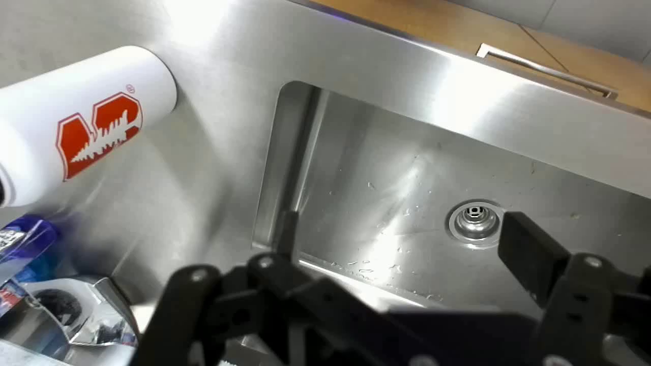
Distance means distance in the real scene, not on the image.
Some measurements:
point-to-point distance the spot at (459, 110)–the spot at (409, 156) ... 8.1 centimetres
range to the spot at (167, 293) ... 10.1 centimetres
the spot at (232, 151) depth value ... 49.2 centimetres
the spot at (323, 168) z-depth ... 48.8 centimetres
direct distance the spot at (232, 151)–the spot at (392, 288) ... 31.5 centimetres
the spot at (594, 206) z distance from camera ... 43.7 centimetres
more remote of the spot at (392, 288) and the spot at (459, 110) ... The spot at (392, 288)
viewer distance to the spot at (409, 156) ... 44.9 centimetres
